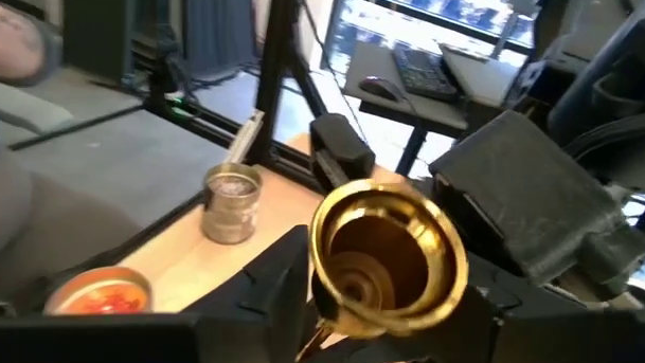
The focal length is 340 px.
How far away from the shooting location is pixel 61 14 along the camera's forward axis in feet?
7.872

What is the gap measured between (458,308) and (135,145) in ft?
7.177

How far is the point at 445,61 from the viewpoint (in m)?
1.265

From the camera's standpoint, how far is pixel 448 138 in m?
0.926

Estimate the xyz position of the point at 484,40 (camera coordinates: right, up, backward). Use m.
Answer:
(1.545, 1.342, -3.204)

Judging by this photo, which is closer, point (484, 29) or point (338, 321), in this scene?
point (338, 321)

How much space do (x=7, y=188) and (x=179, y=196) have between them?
1117 millimetres

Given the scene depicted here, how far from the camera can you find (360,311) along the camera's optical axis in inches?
2.69

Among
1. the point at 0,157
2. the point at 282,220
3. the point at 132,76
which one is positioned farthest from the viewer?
the point at 132,76

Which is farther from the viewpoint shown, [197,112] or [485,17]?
[485,17]

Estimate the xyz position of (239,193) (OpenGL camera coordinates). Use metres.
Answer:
(-0.105, -0.015, -0.441)

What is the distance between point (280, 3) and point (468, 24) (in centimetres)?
329.8

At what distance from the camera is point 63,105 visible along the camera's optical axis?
2.108 m

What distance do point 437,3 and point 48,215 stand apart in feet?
11.350

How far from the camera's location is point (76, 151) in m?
1.792

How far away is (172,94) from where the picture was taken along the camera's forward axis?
694 mm

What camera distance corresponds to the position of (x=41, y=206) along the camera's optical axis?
2.438 feet

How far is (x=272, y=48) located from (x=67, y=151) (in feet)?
5.745

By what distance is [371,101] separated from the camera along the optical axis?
2.955ft

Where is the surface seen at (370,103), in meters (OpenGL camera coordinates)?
(0.127, 0.207, -0.905)

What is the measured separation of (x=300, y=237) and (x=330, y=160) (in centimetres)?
8.1

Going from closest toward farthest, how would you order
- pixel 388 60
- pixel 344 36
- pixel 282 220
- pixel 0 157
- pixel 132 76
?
pixel 282 220 < pixel 0 157 < pixel 388 60 < pixel 132 76 < pixel 344 36

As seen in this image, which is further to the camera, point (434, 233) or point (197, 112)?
point (197, 112)
